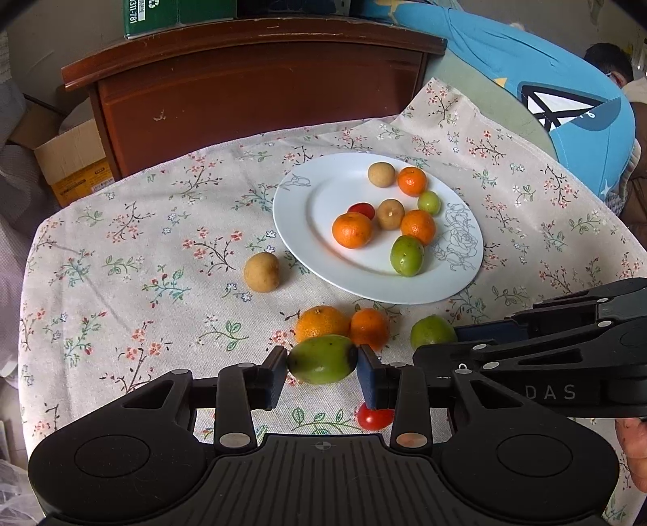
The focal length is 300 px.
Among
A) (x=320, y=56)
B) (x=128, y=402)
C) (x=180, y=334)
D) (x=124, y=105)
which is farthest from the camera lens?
(x=320, y=56)

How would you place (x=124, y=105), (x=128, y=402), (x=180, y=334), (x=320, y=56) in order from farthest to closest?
(x=320, y=56) → (x=124, y=105) → (x=180, y=334) → (x=128, y=402)

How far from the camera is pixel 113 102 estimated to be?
0.216 meters

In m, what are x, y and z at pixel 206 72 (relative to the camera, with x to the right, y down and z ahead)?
(-0.125, -0.219, 0.247)

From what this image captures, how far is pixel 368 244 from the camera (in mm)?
259

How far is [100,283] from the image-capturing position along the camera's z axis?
211 millimetres

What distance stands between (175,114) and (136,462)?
0.338m

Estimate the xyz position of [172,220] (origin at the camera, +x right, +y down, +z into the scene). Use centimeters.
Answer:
(-14.7, -5.7, 26.2)

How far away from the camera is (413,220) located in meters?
0.247

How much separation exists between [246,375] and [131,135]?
1.014 feet

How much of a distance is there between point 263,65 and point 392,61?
0.618 feet

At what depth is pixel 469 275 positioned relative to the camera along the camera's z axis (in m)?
0.240

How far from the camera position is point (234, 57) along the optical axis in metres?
0.248

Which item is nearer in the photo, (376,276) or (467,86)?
(376,276)

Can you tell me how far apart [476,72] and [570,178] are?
0.193 m

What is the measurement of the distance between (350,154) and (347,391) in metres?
0.260

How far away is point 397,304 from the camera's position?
214 millimetres

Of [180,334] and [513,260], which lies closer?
[180,334]

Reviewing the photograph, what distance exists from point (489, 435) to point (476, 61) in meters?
0.449

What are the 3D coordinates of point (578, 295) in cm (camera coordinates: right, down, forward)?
(16.2, 1.0, 14.3)

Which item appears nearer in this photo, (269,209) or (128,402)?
(128,402)

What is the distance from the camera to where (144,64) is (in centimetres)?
19.6

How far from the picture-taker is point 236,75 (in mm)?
268
